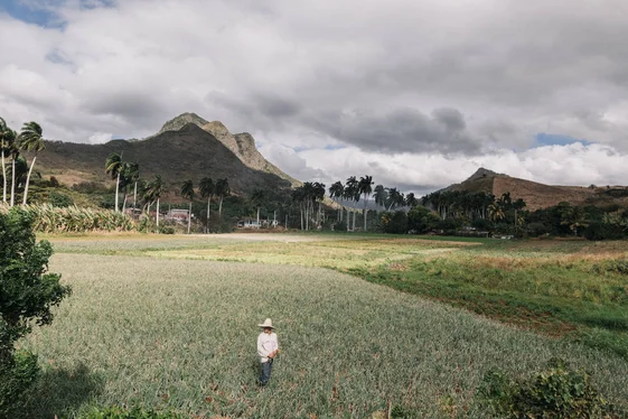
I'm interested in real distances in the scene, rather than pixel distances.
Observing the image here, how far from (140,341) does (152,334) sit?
691 mm

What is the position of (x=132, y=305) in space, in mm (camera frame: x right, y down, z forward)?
(-7810, 4141, 15906)

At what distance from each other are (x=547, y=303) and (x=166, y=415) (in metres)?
21.8

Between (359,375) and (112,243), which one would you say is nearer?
(359,375)

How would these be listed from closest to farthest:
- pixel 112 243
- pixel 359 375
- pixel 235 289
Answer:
1. pixel 359 375
2. pixel 235 289
3. pixel 112 243

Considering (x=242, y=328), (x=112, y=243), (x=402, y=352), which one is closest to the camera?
(x=402, y=352)

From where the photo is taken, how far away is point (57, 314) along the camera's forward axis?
14147mm

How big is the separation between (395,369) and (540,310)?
13.7 m

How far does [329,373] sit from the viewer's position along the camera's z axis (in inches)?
364

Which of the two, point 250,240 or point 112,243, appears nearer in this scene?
point 112,243

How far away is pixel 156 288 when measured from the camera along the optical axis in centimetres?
2014

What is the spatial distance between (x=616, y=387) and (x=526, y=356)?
2.14 metres

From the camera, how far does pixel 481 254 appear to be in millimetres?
46639

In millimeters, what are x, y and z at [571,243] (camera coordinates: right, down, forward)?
(51894, 6939, 72031)

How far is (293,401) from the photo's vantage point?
25.5ft

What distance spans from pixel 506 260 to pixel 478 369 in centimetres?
2905

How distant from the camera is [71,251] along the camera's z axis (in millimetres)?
40244

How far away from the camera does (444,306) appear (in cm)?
1870

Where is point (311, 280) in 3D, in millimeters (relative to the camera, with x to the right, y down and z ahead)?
(-133, 4861, 24802)

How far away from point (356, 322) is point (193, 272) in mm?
16318

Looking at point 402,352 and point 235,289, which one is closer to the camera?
point 402,352

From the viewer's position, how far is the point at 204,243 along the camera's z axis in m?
59.4

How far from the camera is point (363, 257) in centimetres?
4526
